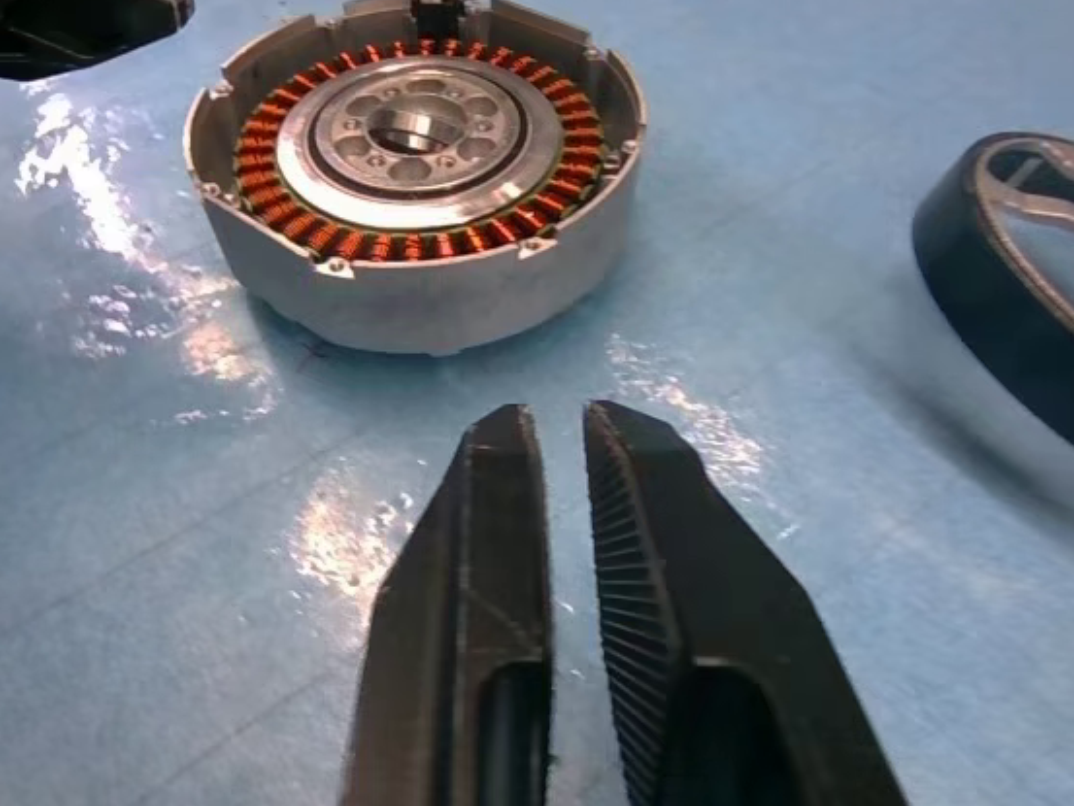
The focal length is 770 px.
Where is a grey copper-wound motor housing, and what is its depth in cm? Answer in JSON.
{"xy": [412, 166], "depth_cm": 16.0}
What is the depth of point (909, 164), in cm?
19.9
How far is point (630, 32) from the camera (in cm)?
24.1
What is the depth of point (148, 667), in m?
0.13
